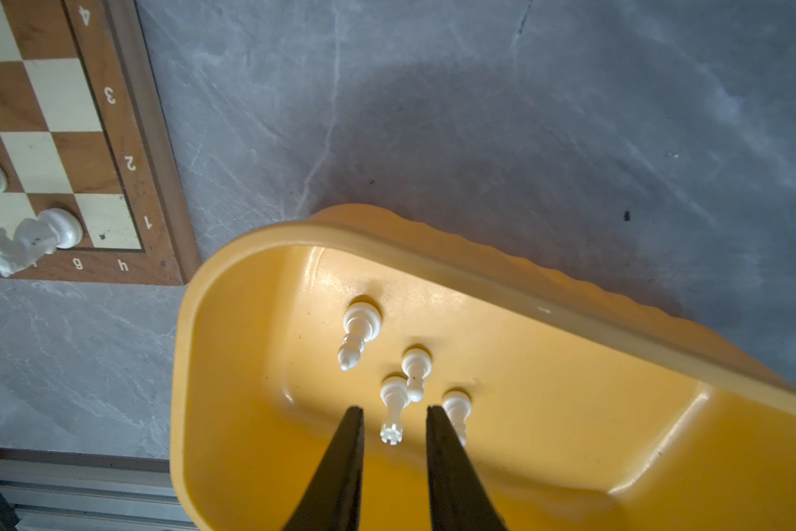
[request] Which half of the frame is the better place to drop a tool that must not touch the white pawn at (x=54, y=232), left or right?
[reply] right
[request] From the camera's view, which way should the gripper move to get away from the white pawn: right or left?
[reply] right
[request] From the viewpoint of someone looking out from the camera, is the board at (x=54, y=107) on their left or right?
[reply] left
